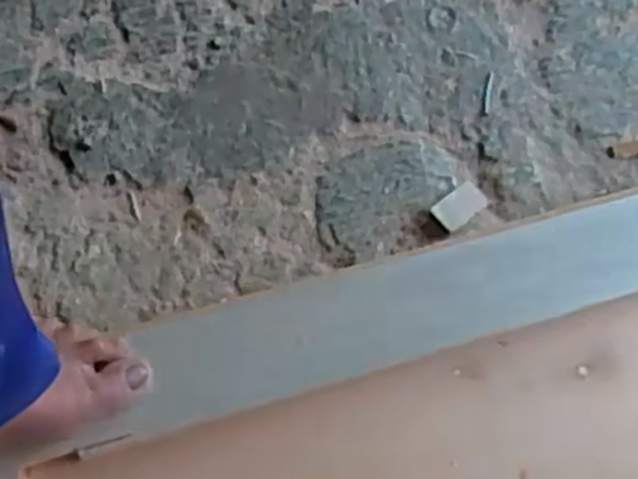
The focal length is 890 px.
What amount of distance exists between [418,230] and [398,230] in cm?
1.7

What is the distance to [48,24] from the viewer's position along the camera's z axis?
822 mm

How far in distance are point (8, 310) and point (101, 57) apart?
42.4 cm

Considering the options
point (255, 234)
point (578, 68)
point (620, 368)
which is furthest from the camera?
point (578, 68)

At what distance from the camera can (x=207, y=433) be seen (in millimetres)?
670

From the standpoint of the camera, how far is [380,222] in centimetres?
79.8

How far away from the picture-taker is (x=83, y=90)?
812mm

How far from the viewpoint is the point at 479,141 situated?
0.835 m

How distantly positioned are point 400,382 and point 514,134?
27.7 centimetres

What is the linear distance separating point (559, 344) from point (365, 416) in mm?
160

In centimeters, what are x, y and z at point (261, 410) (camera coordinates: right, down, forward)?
(-4.4, 12.9, 68.0)

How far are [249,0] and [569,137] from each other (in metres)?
0.330

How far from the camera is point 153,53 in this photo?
835 millimetres

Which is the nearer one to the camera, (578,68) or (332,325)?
(332,325)

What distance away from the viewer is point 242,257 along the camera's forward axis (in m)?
0.788

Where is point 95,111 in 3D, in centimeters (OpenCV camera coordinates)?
(-20.9, -11.9, 80.6)

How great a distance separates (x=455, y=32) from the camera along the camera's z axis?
34.32 inches

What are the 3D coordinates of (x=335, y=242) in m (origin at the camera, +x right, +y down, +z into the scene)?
(0.014, 0.002, 0.794)

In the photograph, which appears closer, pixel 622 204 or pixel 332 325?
pixel 332 325

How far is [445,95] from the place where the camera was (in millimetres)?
843

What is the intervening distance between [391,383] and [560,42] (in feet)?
1.298

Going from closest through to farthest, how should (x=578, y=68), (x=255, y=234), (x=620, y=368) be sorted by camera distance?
(x=620, y=368), (x=255, y=234), (x=578, y=68)

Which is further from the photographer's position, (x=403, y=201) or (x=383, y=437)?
(x=403, y=201)
